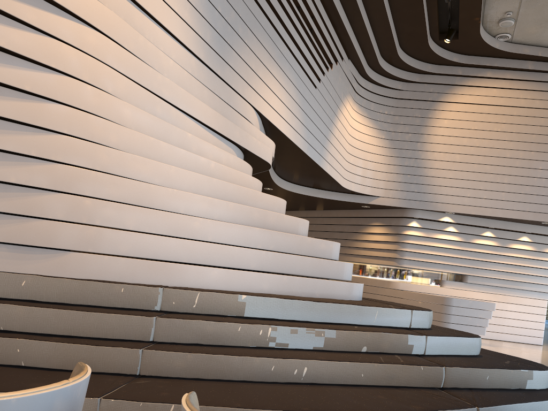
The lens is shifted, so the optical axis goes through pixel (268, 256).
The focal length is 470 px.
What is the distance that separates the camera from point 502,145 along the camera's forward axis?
32.5 ft

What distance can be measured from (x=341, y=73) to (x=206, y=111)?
5.16 metres

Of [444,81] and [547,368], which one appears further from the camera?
[444,81]

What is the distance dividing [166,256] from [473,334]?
2.92 metres

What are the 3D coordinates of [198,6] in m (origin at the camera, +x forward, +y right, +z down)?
(4.07, -0.61, -2.15)

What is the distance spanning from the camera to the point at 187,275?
3.38 m

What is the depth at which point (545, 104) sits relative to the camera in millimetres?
9786

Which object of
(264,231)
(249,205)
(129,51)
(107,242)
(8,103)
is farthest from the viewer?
(249,205)

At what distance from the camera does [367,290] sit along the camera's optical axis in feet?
37.8

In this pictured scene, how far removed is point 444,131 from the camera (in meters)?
10.1

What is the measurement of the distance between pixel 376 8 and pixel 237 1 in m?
4.13

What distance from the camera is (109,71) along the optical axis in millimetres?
3178

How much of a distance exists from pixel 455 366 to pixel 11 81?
11.7ft

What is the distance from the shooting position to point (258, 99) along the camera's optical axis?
5409mm

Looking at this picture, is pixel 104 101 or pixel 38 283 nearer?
pixel 38 283

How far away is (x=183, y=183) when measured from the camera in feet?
12.0

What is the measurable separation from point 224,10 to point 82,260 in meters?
2.86

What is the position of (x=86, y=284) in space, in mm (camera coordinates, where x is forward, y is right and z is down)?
(3032, -1167, 179)

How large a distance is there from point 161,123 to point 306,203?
8.05 metres

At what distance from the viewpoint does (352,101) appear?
31.4ft

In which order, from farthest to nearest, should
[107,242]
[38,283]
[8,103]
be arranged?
[107,242]
[38,283]
[8,103]

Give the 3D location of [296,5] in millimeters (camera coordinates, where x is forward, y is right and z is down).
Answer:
(6434, 385, -3422)

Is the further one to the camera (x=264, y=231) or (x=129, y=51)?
(x=264, y=231)
